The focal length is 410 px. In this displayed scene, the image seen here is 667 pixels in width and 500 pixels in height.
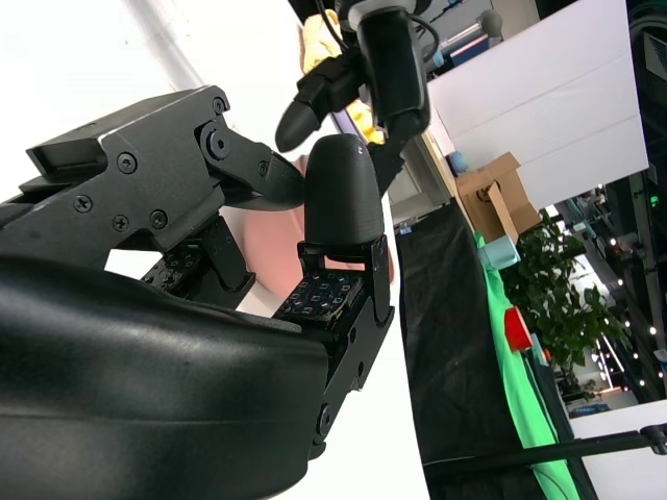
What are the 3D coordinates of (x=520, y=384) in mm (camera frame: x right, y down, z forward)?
(355, 256, 787)

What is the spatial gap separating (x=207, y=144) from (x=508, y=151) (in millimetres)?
2239

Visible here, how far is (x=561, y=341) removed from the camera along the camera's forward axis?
3.05 m

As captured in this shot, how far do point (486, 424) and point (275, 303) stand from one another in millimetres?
604

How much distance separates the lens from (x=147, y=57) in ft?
1.02

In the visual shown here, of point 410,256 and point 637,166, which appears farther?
point 637,166

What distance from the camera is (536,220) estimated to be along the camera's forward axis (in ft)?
6.58

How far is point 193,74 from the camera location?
14.27 inches

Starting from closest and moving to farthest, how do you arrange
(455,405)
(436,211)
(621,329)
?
(455,405), (436,211), (621,329)

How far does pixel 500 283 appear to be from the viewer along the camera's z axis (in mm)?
1044

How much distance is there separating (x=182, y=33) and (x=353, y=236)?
35.0 cm

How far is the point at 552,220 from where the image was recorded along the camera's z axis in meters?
3.52

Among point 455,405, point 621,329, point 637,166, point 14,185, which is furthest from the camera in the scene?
point 621,329

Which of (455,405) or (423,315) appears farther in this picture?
(423,315)

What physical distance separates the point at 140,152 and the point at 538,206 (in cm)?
248.0

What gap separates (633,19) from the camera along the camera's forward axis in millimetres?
3275

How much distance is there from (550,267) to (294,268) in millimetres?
3501

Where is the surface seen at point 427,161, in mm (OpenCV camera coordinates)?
(418, -414, 1882)

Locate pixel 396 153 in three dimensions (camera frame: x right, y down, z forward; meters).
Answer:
(0.043, -0.071, 0.294)

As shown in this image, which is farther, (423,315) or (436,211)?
(436,211)

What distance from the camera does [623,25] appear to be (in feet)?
5.82

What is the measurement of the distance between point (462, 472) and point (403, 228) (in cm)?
61.0

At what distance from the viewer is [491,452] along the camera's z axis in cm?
73.0
